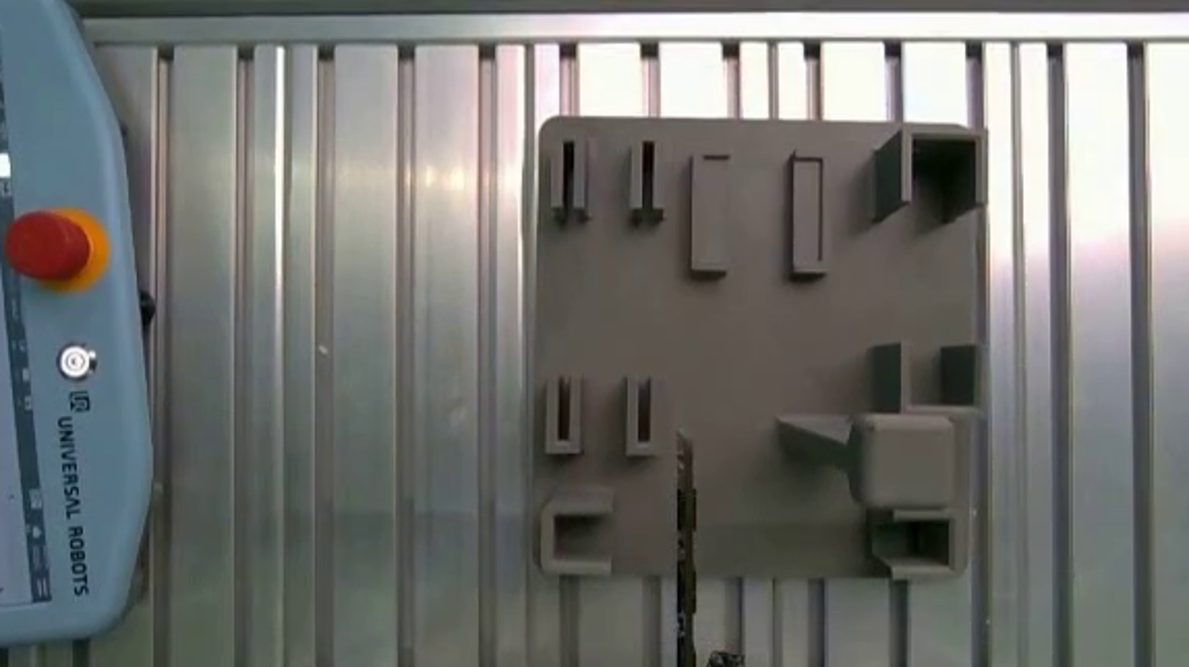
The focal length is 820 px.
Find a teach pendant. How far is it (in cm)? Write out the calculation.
Pixel: (36, 315)
Edges: (62, 1), (62, 639)
Apparent span = 639 − 1 = 638 px
True span ≈ 28.6 cm
Depth = focal length × true span ÷ apparent span = 820 × 28.6 ÷ 638 = 36.8 cm
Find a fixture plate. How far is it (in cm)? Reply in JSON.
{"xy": [759, 336], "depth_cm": 38.9}
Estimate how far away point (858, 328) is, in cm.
38.8
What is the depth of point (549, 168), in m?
0.38
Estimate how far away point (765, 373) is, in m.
0.39
